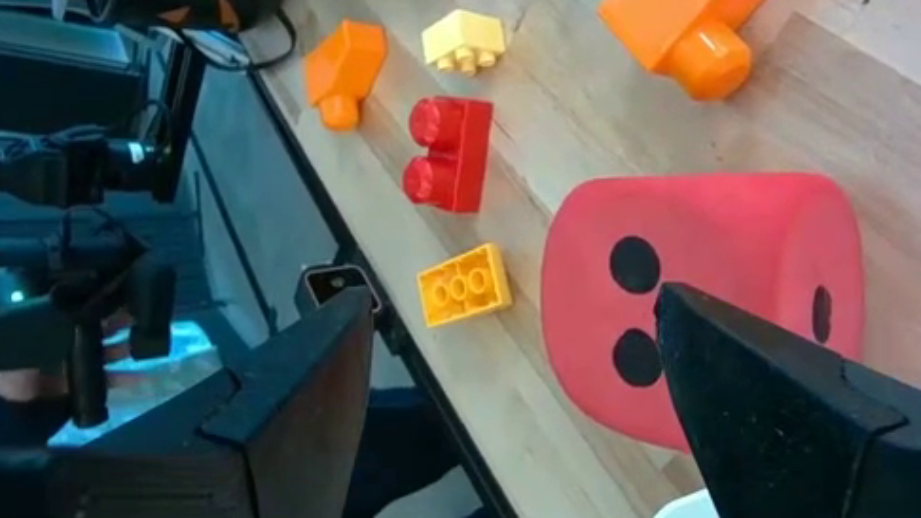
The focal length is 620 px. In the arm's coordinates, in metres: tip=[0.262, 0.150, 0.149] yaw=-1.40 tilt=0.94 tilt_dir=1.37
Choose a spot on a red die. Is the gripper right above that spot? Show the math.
Red die: at (730, 247)
Spot straight below the gripper: (771, 273)
Error right in the image ≈ -0.008 m
Error up in the image ≈ 0.007 m
Image right, in the arm's axes = (cos(yaw), sin(yaw)) = (cos(-1.40), sin(-1.40)) = (0.170, -0.985)
Image up, in the arm's axes = (-sin(yaw), cos(yaw)) = (0.985, 0.170)
Move = error right · image right + error up · image up = -0.008 · (0.170, -0.985) + 0.007 · (0.985, 0.170) = (0.006, 0.009) m
New position = tip + move = (0.262, 0.150) + (0.006, 0.009) = (0.268, 0.159) m
Distance to move = √(0.006² + 0.009²) = 0.011 m
Lined up (within 0.02 m)? 0.011 < 0.02, so yes
